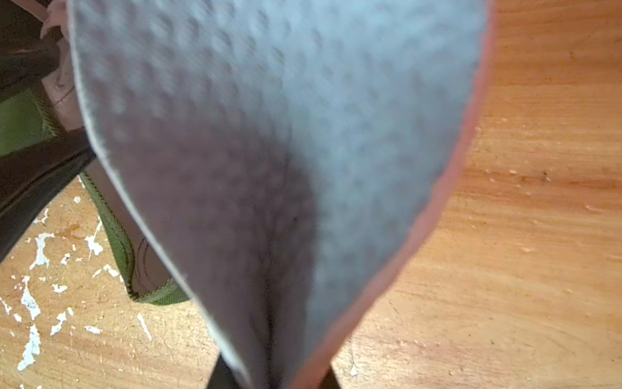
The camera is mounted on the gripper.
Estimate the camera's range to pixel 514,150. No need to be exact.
Close to 23 centimeters.
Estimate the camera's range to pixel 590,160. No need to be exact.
Close to 22 centimeters.
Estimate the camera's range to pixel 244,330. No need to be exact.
Close to 8 centimeters.
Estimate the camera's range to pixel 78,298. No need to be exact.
Close to 32 centimeters.
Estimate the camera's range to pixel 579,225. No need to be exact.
Close to 23 centimeters.
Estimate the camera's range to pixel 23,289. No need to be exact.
Close to 33 centimeters.
